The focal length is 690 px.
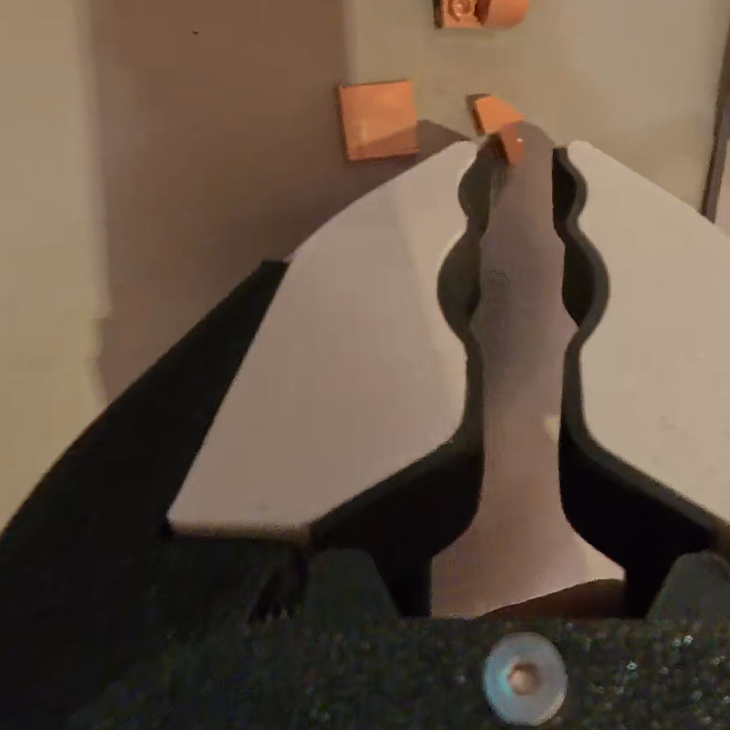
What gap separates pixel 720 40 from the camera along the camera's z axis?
149 mm

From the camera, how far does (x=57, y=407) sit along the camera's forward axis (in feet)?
0.508

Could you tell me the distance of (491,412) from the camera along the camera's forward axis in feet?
0.540

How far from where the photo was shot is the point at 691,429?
70 mm

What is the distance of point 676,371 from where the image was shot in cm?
7.6

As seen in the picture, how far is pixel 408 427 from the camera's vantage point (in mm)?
77

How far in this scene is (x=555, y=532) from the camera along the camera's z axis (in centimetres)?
17.2

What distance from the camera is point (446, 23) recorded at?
13.6 centimetres

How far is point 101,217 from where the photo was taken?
0.484ft
